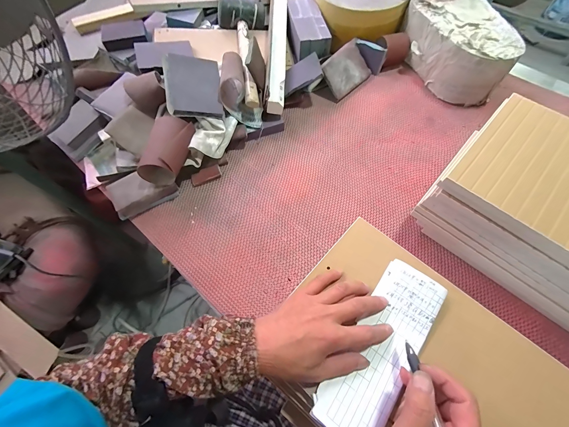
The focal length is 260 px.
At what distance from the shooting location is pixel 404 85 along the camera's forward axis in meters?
0.646

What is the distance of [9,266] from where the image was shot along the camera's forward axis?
0.765 meters

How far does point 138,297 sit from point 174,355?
973 millimetres

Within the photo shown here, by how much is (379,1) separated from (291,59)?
0.248 m

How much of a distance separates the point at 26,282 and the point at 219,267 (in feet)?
2.318

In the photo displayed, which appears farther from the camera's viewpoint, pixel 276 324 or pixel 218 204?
pixel 218 204

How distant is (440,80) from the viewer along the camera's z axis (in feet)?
1.948

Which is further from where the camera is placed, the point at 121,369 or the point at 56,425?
the point at 121,369

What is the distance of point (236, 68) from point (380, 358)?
55.4 cm

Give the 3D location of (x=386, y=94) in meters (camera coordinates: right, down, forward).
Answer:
(0.248, -0.289, 0.632)

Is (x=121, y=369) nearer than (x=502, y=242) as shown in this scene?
Yes

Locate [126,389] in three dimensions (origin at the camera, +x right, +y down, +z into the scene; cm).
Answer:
(-16.1, 18.0, 26.5)

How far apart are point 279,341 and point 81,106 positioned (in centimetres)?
65.7

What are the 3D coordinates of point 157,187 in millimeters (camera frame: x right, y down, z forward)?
(-243, -50, 498)

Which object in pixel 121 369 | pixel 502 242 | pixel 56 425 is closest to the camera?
pixel 56 425

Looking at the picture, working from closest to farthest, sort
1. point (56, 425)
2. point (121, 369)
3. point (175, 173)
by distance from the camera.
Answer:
point (56, 425) → point (121, 369) → point (175, 173)

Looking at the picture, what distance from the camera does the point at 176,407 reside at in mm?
290

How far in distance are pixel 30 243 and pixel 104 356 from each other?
838 mm

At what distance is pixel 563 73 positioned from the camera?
1.419 metres

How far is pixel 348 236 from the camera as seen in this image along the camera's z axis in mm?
379

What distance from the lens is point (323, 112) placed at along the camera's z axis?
24.41 inches

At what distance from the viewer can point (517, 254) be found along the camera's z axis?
370 mm

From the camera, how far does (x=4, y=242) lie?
2.494 feet
